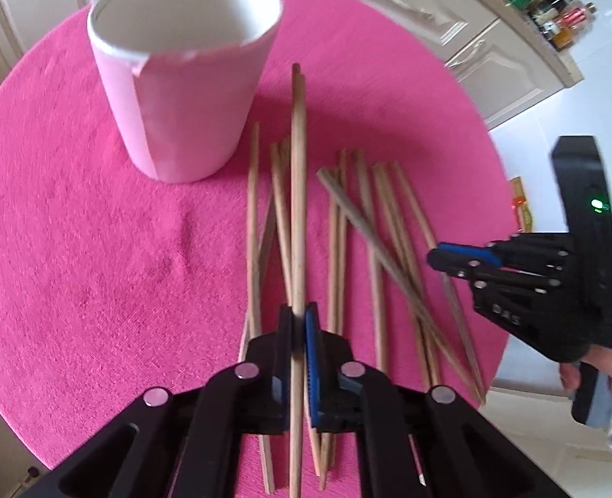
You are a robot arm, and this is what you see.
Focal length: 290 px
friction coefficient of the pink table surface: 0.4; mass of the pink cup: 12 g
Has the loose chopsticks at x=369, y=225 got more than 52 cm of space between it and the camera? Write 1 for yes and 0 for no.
0
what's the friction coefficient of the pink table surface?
the pink table surface has a friction coefficient of 0.4.
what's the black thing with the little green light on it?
a hand-held gripper
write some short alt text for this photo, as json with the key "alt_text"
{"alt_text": "a black gripper holding a thin wooden stick above a round pink surface with more sticks and a pink cup"}
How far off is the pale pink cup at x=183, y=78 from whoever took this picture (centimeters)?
9
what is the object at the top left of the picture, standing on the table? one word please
cup
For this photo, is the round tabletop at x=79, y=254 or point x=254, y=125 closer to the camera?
round tabletop at x=79, y=254
